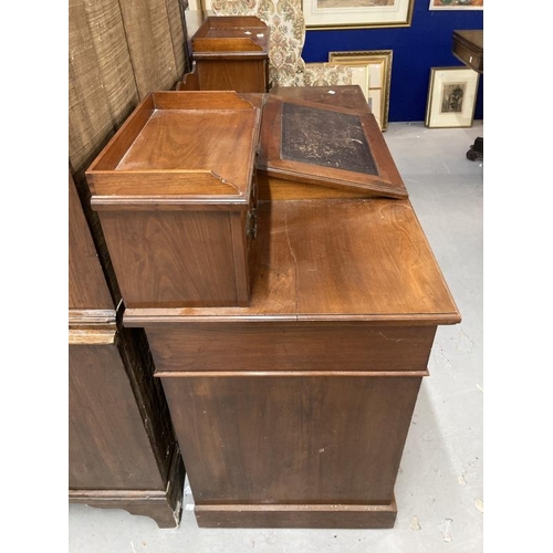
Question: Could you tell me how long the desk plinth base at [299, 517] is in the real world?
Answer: Probably 0.56 metres.

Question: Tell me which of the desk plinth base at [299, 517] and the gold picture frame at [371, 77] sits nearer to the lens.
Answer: The desk plinth base is closest.

